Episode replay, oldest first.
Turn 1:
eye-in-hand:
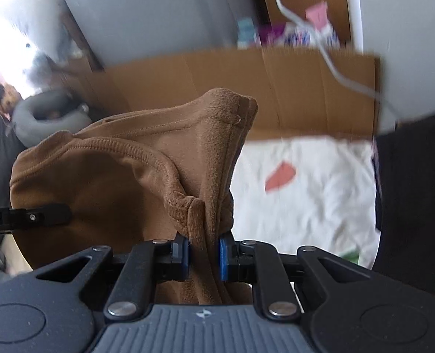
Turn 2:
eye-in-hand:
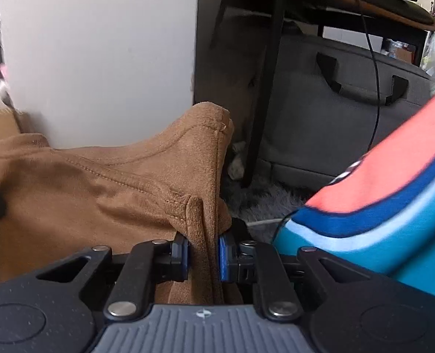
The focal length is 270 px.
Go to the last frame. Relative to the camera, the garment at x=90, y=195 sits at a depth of sixteen centimetres.
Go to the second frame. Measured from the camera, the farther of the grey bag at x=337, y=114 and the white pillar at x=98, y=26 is the grey bag.
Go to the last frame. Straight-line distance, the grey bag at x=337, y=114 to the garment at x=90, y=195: forty-one centimetres.
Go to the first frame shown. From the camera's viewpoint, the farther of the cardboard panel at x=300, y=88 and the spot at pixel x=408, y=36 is the cardboard panel at x=300, y=88.
